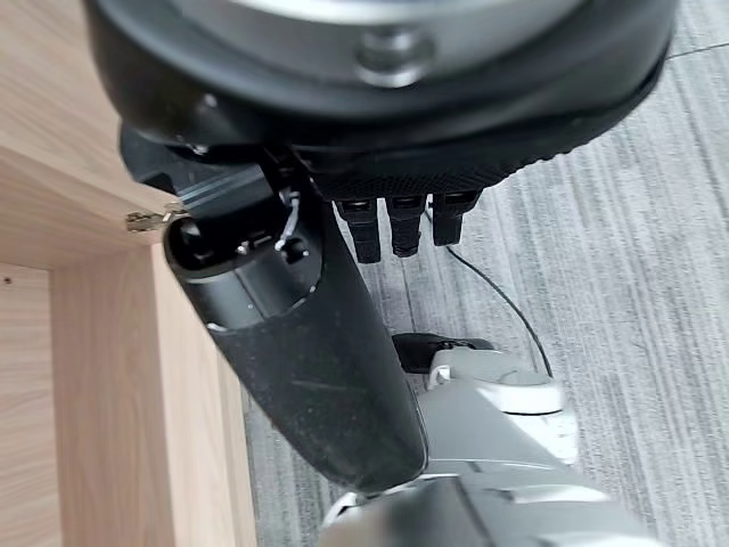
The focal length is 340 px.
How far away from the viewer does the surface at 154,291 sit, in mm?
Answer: 593 mm
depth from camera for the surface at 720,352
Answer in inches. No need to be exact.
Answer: 21 in
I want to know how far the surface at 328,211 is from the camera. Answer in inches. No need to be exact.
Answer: 3 in
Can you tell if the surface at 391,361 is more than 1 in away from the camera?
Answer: Yes
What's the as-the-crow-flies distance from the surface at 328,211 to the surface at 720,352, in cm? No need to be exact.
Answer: 73 cm
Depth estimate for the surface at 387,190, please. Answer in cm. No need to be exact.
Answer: 7 cm
